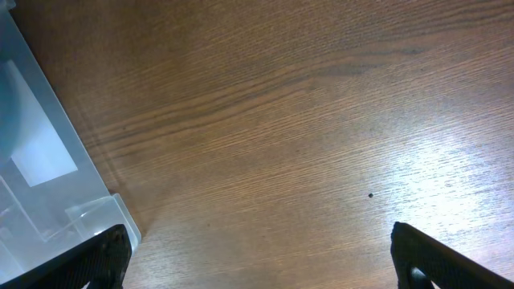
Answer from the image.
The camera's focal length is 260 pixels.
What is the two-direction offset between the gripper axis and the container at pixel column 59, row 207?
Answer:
Go 23.2 centimeters left and 12.5 centimeters down.
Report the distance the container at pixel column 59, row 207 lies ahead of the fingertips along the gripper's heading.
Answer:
17.3 centimeters in the pointing direction.
